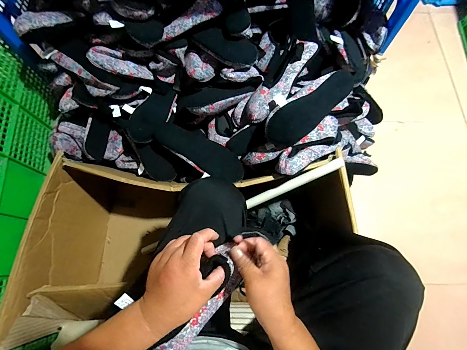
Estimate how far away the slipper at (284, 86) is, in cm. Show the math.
Edges: (312, 41), (247, 123)
Physical size across the view ≈ 26.8 cm
Size in pixels = √((312 - 247)² + (123 - 41)²) = 105 px
Focal length ≈ 250 px
Distance = focal length · physical size / size in pixels = 250 · 26.8 / 105 = 63.8 cm
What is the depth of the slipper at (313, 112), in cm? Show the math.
Edges: (267, 140), (353, 76)
Physical size across the view ≈ 26.5 cm
Size in pixels = √((353 - 267)² + (140 - 76)²) = 107 px
Distance = focal length · physical size / size in pixels = 250 · 26.5 / 107 = 61.9 cm
